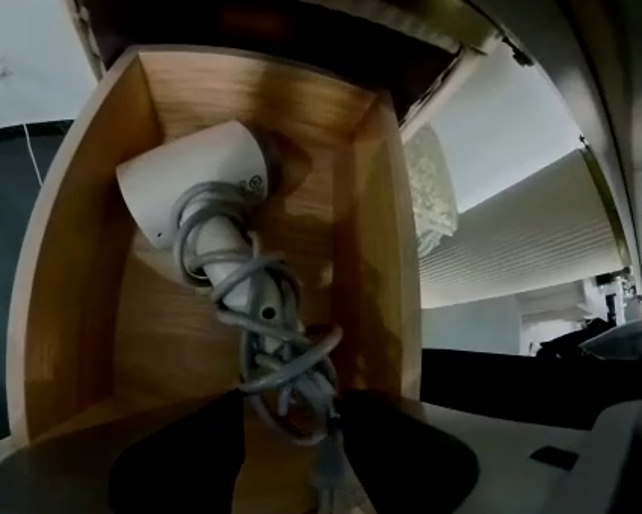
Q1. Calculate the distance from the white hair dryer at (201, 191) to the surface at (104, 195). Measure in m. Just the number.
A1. 0.077

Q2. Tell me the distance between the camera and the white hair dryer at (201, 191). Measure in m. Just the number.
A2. 0.136

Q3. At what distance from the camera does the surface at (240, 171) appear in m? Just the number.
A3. 0.150

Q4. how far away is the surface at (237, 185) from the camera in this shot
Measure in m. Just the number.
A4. 0.152

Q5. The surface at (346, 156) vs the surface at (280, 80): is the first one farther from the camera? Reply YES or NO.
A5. YES

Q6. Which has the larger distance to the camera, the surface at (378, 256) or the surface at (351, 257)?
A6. surface at (351, 257)

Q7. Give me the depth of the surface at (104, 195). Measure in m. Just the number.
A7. 0.120

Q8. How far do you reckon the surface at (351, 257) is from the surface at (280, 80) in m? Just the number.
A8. 0.158

